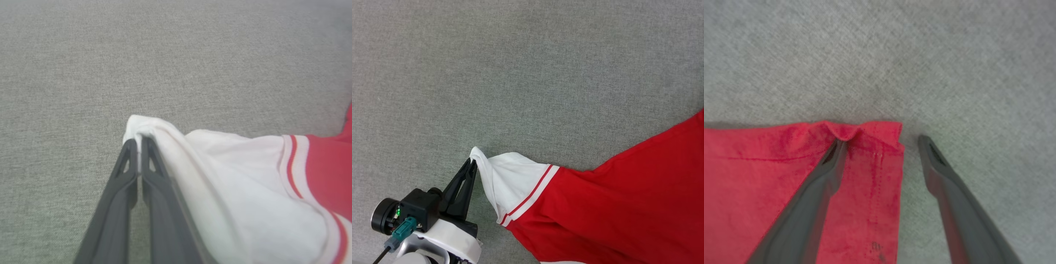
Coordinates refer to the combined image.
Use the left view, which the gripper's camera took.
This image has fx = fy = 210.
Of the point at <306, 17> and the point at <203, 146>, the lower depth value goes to the point at <203, 146>.
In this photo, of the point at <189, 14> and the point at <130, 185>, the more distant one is the point at <189, 14>.
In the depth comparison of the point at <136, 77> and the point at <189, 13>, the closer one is the point at <136, 77>.
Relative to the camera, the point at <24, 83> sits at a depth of 17.2 cm.
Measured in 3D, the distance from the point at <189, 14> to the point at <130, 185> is 27.0 cm.
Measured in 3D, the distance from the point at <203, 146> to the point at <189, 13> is 21.5 cm.
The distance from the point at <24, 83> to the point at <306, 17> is 37.0 cm.
